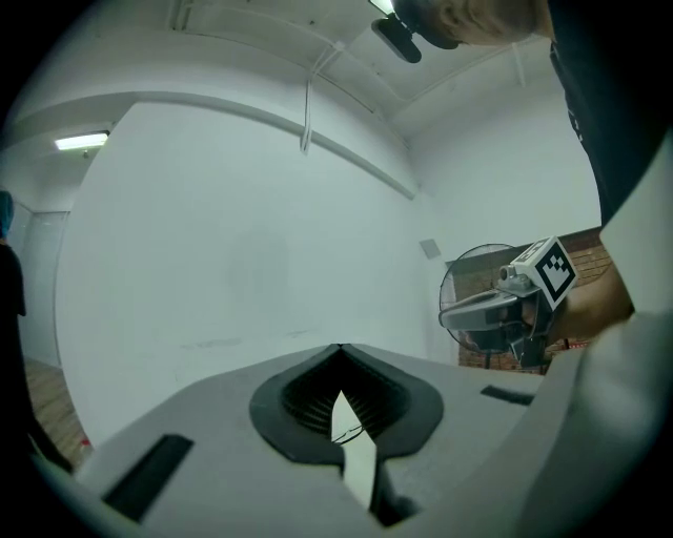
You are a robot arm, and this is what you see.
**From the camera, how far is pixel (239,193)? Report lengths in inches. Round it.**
22in

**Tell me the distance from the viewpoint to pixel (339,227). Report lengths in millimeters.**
851mm

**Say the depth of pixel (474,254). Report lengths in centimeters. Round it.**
118cm

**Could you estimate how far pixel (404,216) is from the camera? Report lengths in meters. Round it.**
1.37m

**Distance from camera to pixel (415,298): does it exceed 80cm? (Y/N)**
Y

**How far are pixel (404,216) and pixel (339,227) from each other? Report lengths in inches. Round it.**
33in

